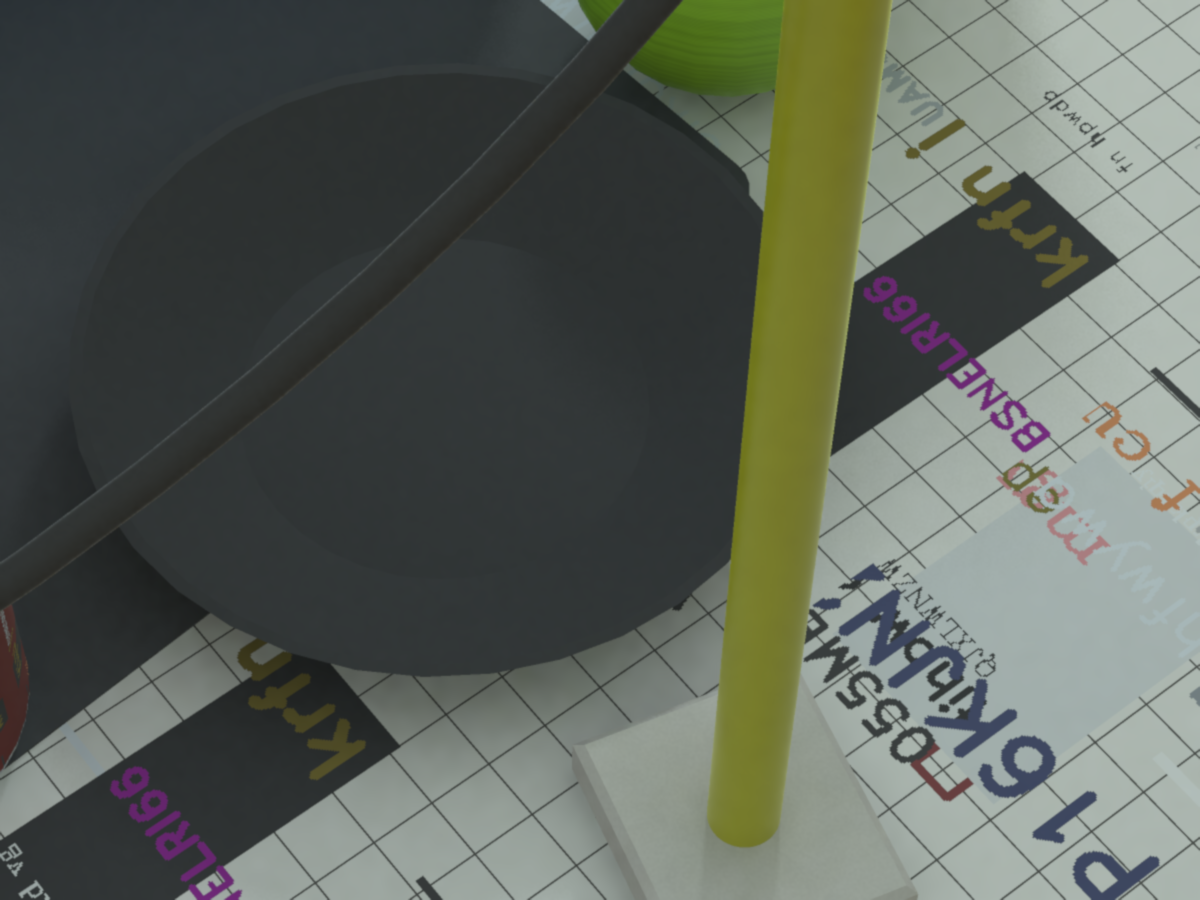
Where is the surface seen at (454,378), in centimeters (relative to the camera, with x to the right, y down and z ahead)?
(-3.4, -1.7, 76.8)

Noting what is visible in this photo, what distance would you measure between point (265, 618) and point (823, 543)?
13.0cm

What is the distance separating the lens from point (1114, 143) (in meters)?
0.815

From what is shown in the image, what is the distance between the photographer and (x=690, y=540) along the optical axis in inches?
28.64

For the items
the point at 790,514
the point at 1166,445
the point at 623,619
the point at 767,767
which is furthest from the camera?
the point at 1166,445

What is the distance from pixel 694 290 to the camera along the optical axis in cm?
77.2

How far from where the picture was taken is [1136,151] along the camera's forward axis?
2.668ft

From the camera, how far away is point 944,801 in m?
0.715

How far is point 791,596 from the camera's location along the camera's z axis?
607 millimetres

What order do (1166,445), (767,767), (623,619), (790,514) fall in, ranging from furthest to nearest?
(1166,445) → (623,619) → (767,767) → (790,514)

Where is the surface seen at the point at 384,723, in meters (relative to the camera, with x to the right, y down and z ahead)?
(-0.047, 0.060, 0.723)

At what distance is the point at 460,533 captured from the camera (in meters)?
0.745

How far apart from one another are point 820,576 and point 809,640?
0.017 meters

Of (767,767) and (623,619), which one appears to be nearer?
(767,767)

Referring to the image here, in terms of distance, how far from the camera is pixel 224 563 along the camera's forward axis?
72.5 cm

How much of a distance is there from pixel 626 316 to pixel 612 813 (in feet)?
0.442

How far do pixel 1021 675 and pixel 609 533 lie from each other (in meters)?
0.097

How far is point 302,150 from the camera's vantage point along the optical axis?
2.577 ft

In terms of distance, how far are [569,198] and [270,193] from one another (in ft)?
0.232

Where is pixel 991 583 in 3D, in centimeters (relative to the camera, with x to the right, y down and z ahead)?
(8.8, 3.0, 74.5)

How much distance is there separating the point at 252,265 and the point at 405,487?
69 mm

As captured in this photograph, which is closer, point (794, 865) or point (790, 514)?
point (790, 514)

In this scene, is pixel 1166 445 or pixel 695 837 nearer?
pixel 695 837
